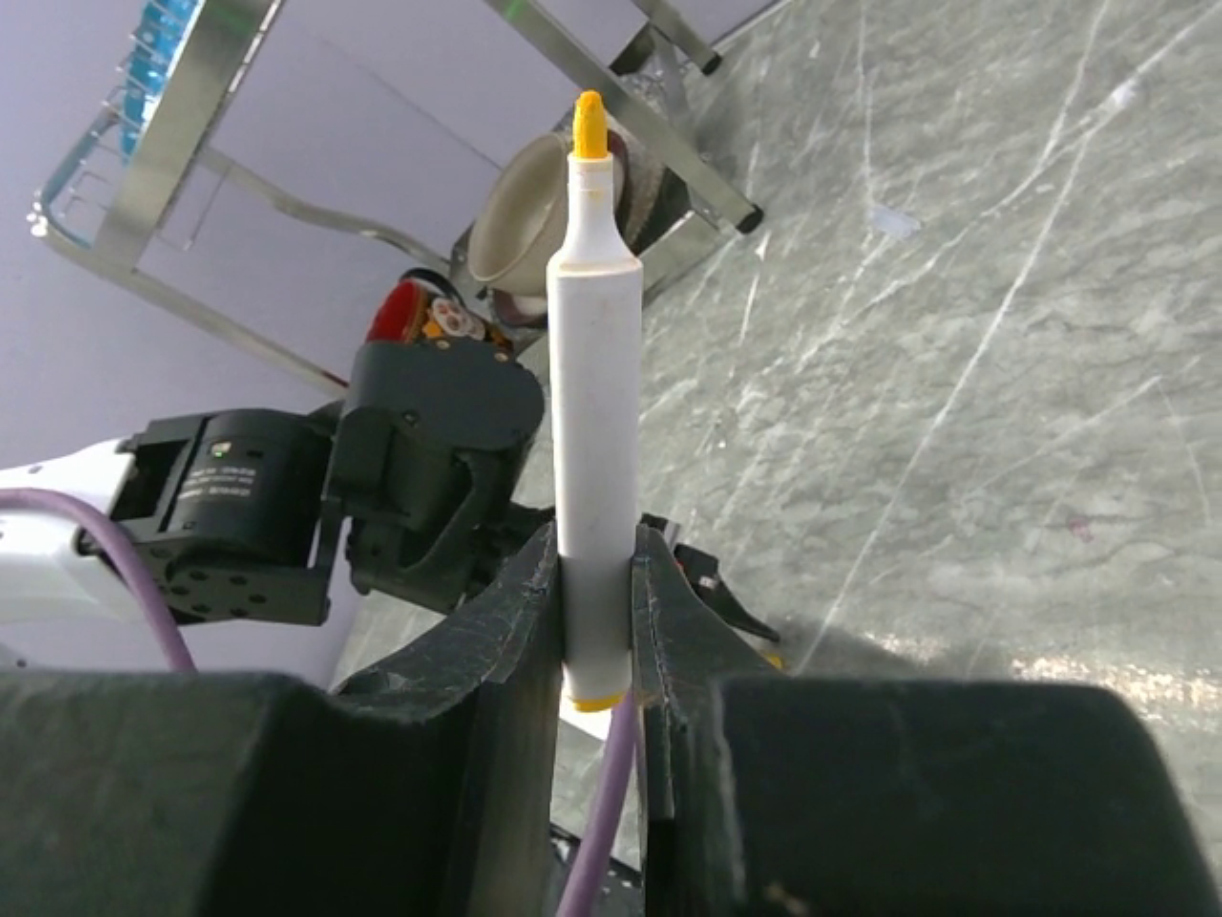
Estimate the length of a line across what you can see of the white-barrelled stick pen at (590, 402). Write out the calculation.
Real size ≈ 1.3 cm
Edges: (552, 402), (638, 402)
Size in the image = 638 - 552 = 86 px
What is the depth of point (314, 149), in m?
0.894
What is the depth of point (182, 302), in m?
0.620
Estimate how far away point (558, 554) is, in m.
0.126
